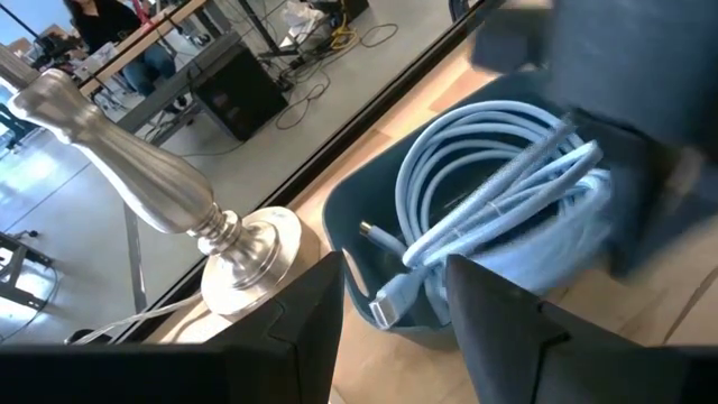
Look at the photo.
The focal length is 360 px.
1. Is point (413, 221) set back farther from the camera than point (295, 99)?
Nope
2. Does point (235, 190) sit beyond the 500 cm mark from the camera?
Nope
3. From this vantage point, how far off is point (181, 107), in centimetres? Leave out the unit.
305
4. I'd like the distance from the camera to point (369, 227). I need it in centimetres. Leave out the unit.
29
5. Quick one: depth of point (500, 294), in centimetres? Leave out the unit.
8
6. Distance of point (500, 294) relative to point (369, 227), in centimetres? Leave out the unit.
22
